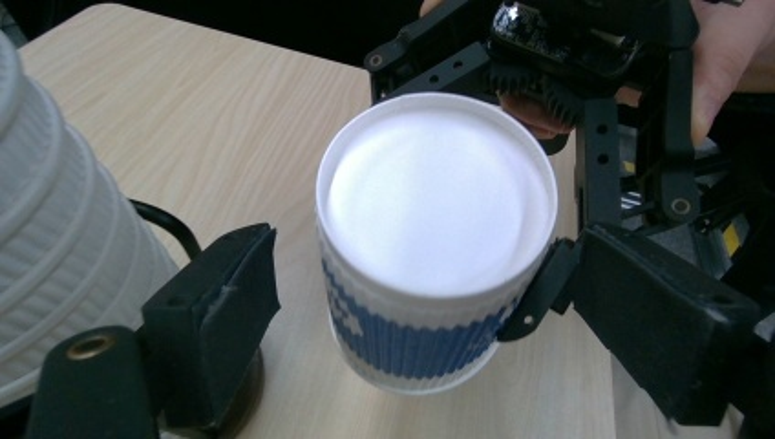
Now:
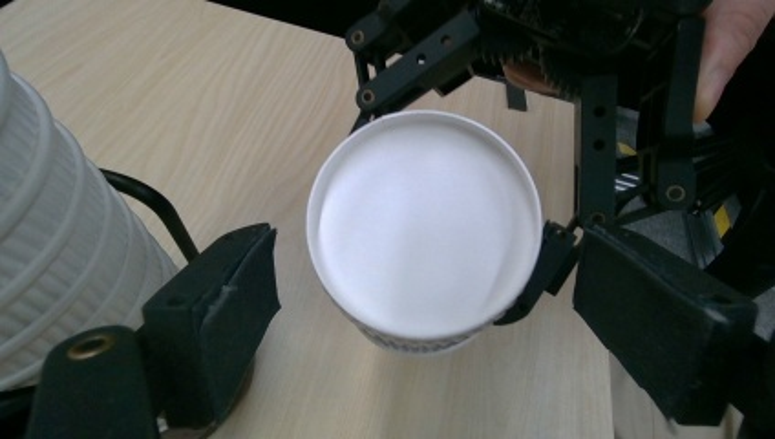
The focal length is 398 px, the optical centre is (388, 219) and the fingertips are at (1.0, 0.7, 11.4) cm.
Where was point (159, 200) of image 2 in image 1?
[179, 226]
